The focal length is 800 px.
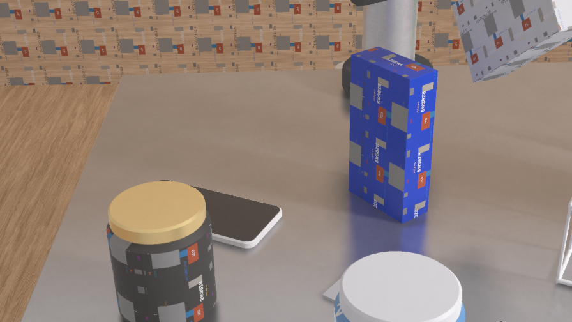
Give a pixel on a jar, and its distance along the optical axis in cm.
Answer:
(161, 253), 64.8 cm

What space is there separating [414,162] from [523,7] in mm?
182

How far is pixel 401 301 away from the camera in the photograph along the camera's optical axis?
52.2 cm

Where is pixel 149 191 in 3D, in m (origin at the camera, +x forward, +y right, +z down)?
(0.695, -0.119, 0.026)

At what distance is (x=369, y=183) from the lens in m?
0.858

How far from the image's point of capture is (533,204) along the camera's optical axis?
86.2 centimetres

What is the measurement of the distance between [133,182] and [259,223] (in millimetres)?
182

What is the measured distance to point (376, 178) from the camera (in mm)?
845

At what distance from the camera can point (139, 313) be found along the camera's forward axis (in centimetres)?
68.1

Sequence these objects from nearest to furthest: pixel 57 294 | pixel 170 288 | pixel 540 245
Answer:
pixel 170 288 < pixel 57 294 < pixel 540 245

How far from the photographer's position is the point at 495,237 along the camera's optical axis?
809mm

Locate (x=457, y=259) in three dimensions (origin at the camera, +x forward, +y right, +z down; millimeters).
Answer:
(777, 167, 96)

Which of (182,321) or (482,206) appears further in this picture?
(482,206)

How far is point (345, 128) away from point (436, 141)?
0.118m

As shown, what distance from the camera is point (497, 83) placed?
114.9cm

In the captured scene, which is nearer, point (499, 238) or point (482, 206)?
point (499, 238)

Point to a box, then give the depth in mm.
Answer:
[391,131], 801 mm

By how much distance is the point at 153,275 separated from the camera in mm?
658

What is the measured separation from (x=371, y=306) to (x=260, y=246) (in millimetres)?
297
